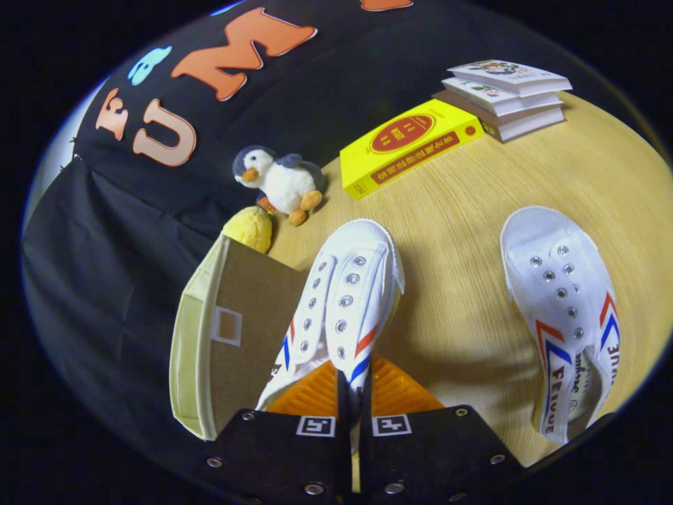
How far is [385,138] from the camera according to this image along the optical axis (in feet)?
1.26

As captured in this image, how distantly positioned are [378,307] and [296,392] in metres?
0.07

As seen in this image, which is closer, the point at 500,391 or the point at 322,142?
the point at 500,391

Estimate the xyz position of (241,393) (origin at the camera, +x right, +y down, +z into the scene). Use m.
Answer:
(-0.087, 0.140, 0.154)

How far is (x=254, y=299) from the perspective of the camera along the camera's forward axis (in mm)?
243

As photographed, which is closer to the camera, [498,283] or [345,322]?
[345,322]

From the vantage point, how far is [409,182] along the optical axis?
0.33m

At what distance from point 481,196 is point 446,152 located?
0.12 m

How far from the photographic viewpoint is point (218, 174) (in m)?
0.83

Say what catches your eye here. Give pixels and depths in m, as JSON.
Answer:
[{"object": "open beige storage box", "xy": [213, 336], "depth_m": 0.175}, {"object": "wooden counter", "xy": [458, 211], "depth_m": 0.251}]

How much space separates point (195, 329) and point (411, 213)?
42.6 cm

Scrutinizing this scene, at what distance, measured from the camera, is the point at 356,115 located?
1.872 ft

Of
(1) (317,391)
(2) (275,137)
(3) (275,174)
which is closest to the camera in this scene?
(1) (317,391)

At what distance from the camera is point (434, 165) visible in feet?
1.01

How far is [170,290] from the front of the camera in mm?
932

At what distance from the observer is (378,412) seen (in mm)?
72

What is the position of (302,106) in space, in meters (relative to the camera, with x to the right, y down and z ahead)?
(-0.112, -0.504, 0.557)

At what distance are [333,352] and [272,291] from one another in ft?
0.54
